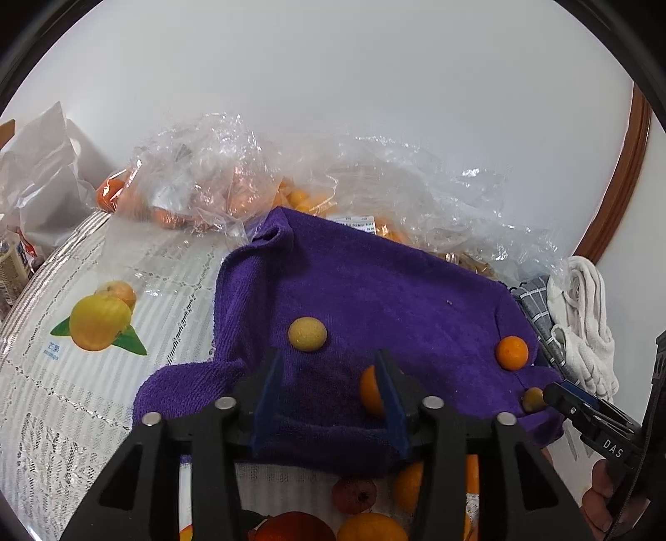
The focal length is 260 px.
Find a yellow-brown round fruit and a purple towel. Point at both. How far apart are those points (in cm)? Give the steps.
Yellow-brown round fruit: at (307, 333), depth ≈ 16.1 cm
Purple towel: at (374, 291), depth ≈ 24.9 cm
Difference in the image plane ≈ 6.3 cm
Depth difference = 24.9 - 16.1 = 8.8 cm
Distance = √(difference in the image plane² + depth difference²) = √(6.3² + 8.8²) = 10.8 cm
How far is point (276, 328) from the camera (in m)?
0.18
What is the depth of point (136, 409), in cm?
8.9
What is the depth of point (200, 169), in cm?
21.0
